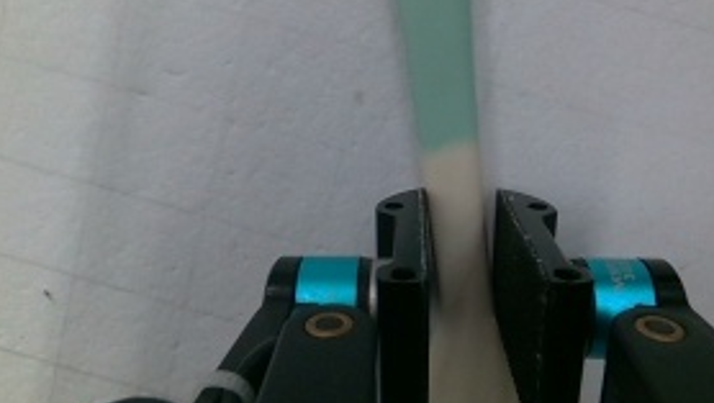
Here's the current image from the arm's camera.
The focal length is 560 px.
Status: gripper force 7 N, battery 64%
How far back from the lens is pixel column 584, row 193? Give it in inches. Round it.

4 in

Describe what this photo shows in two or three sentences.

A black gripper with shiny blue parts comes in from the bottom of the view. Between its jaws is a long, narrow object that is pale green at the top and off-white lower down. Behind it is a plain, light surface with faint lines.

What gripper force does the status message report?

7 N

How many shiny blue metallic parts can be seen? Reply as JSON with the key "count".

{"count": 2}

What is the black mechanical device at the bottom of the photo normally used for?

Grasping and holding objects

